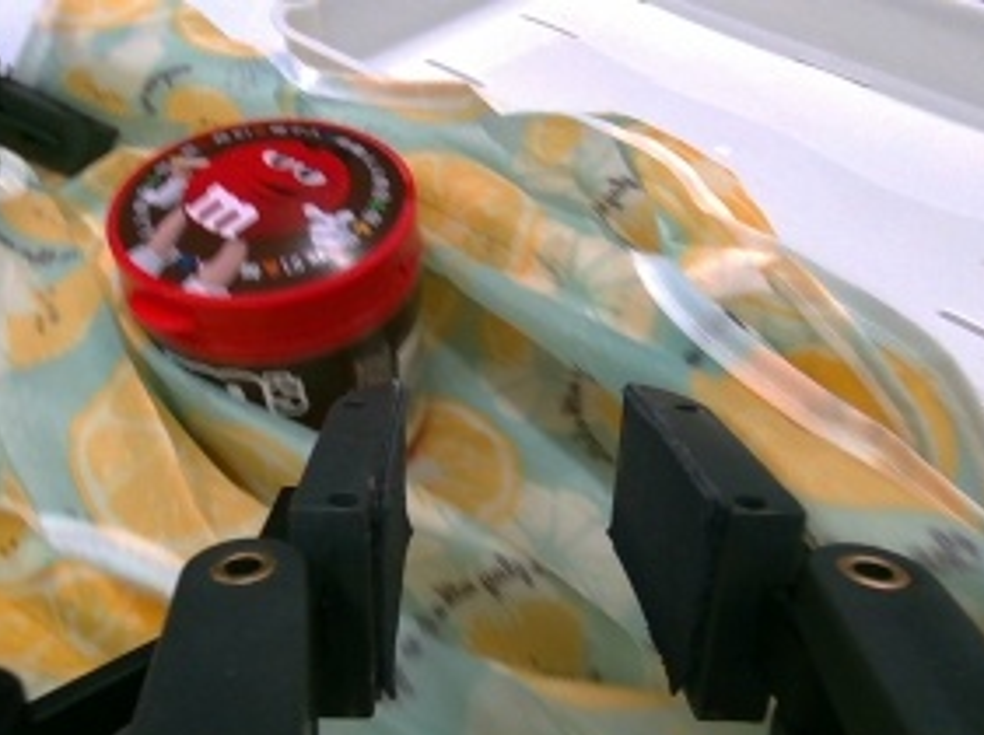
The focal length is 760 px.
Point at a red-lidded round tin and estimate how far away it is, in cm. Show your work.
Pixel: (264, 243)
Opposite edges: (124, 273), (414, 273)
Size in pixels = 414 - 124 = 290 px
True size ≈ 5.7 cm
Depth = focal length · true size / size in pixels = 760 · 5.7 / 290 = 14.9 cm
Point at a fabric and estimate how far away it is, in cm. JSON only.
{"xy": [33, 467], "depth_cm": 17.0}
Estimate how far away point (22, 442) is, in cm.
17.3
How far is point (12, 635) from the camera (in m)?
0.157
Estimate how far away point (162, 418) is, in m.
0.165
